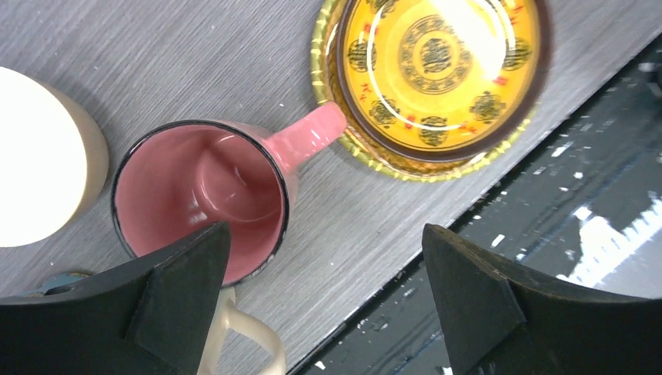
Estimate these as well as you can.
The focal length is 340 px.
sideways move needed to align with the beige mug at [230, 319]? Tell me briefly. For the beige mug at [230, 319]: 6.8 centimeters left.
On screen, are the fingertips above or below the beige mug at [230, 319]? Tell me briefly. In the photo, the fingertips are above the beige mug at [230, 319].
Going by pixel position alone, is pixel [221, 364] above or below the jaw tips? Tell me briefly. Pixel [221, 364] appears below the jaw tips in the photo.
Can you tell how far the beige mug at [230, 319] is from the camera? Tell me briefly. Roughly 23.9 centimeters from the viewpoint.
